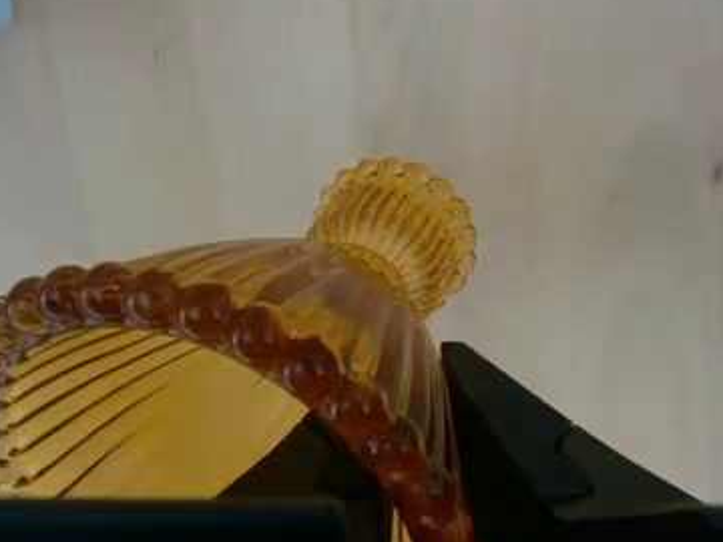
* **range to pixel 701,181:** 16.2 centimeters.
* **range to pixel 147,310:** 7.9 centimeters.
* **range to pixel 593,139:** 16.5 centimeters.
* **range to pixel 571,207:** 17.1 centimeters.
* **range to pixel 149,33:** 18.5 centimeters.
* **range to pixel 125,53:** 18.8 centimeters.
